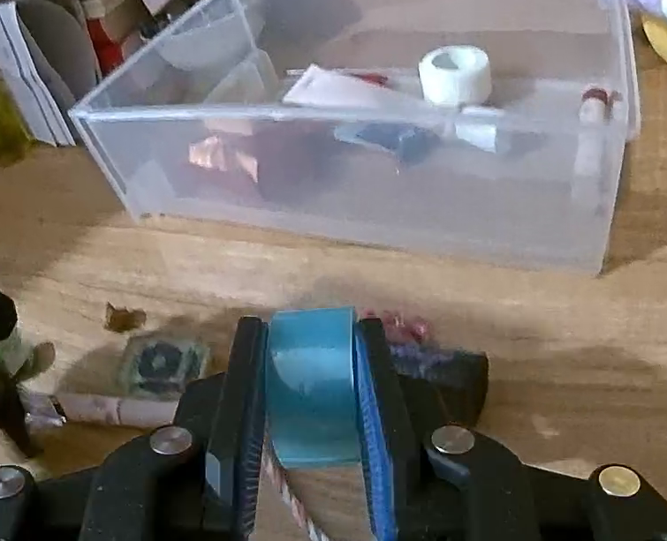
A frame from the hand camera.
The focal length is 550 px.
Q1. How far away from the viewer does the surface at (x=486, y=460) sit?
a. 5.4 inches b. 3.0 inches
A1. b

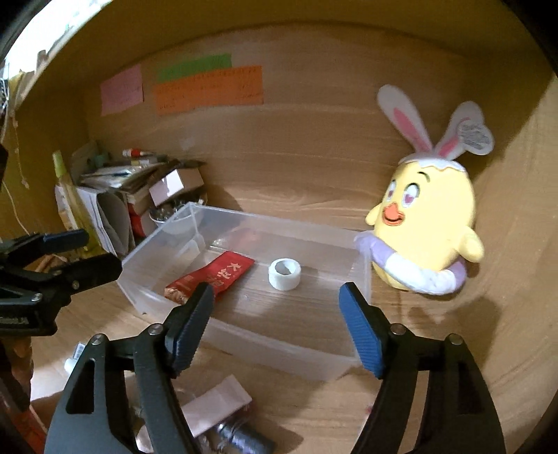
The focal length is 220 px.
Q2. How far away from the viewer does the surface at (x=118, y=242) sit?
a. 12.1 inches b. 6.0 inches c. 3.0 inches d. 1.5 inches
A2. a

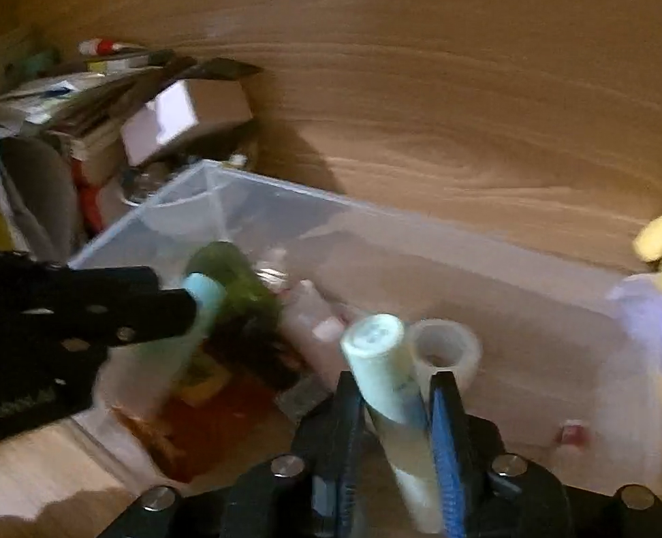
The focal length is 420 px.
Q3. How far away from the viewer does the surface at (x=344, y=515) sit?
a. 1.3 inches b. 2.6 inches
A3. b

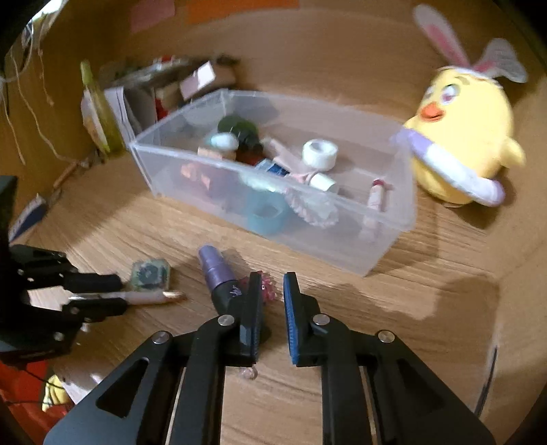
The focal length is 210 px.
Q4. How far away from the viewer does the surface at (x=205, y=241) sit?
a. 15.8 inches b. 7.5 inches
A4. b

